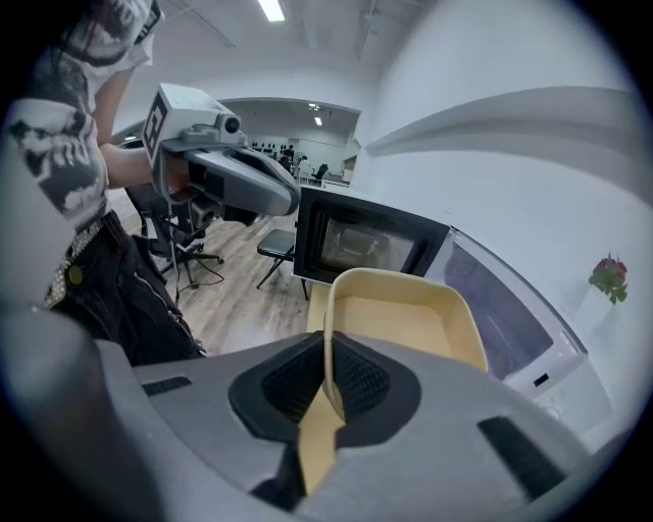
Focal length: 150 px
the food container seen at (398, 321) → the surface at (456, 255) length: 31.9 cm
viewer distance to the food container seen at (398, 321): 14.6 cm
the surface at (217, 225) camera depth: 212.2 cm
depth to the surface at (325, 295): 40.6 cm
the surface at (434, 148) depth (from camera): 80.6 cm
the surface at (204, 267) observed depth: 134.6 cm
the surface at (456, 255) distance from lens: 32.4 cm
